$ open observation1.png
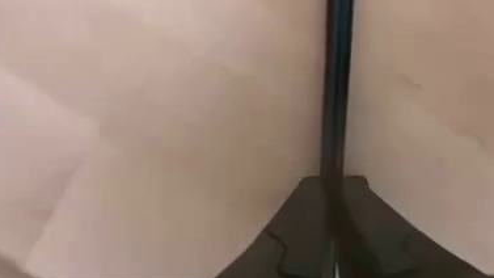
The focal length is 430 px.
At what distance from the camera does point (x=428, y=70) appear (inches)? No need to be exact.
4
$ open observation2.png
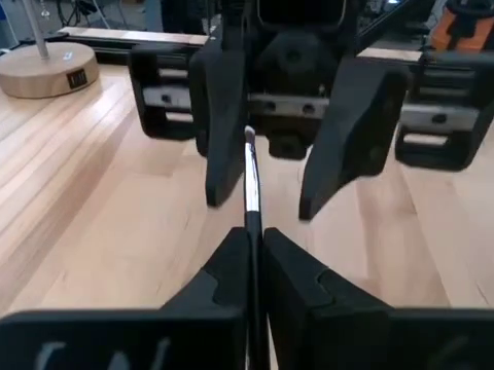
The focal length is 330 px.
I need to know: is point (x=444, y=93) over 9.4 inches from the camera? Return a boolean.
false
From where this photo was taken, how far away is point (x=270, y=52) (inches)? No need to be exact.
7
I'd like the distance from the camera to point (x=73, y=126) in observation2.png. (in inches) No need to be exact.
15
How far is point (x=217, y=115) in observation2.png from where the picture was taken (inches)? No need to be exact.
6
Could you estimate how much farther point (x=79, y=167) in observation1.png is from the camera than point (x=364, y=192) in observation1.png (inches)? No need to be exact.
1
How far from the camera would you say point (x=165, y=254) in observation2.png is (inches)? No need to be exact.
10
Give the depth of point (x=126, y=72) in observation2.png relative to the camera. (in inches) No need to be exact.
20
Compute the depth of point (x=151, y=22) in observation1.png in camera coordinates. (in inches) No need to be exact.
4
